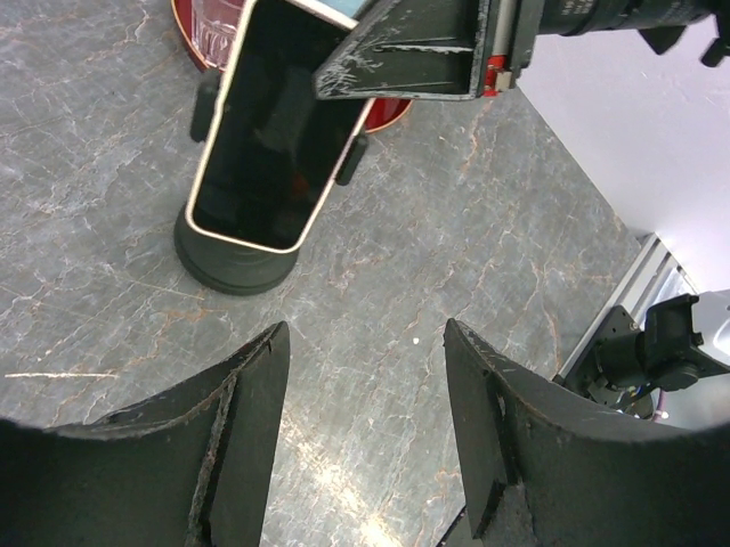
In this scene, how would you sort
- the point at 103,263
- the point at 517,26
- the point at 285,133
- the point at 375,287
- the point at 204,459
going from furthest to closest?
the point at 375,287 → the point at 103,263 → the point at 285,133 → the point at 517,26 → the point at 204,459

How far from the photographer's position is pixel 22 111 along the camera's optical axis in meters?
0.376

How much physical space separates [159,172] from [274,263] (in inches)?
5.42

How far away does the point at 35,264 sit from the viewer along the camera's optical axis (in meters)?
0.342

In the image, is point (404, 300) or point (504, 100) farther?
point (504, 100)

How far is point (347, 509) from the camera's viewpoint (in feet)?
1.253

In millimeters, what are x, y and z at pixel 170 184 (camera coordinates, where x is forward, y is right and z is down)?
(412, -186, -84)

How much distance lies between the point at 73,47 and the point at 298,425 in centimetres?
40.9

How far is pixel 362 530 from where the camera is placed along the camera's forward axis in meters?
0.381

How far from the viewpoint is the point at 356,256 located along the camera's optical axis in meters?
0.475

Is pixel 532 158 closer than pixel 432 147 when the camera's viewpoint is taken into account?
No

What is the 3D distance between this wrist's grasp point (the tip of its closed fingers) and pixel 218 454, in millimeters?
75

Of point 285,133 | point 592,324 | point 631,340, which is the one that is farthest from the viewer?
point 592,324

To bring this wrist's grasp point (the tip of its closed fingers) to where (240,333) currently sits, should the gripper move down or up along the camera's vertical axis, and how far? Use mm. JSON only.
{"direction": "down", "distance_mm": 33}

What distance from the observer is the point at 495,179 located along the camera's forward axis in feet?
2.036

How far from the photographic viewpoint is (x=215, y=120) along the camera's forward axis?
0.775ft

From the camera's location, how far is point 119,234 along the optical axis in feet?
1.237

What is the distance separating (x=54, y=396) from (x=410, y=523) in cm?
30.9

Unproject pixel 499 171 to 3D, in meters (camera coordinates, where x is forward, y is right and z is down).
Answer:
(0.630, 0.180, -0.146)

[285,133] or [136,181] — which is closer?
[285,133]

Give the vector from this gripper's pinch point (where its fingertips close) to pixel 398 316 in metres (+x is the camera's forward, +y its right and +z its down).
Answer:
(0.324, 0.030, 0.025)

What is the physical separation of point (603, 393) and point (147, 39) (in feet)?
2.151

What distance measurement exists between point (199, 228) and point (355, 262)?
0.209 m

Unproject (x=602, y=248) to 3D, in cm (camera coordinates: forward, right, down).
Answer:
(67.7, 35.3, -4.0)

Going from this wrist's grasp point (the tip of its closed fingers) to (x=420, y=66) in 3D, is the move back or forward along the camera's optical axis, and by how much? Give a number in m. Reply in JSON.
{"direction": "forward", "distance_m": 0.075}

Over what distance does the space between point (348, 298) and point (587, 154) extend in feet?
1.740

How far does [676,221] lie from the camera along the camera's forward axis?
72.4 centimetres
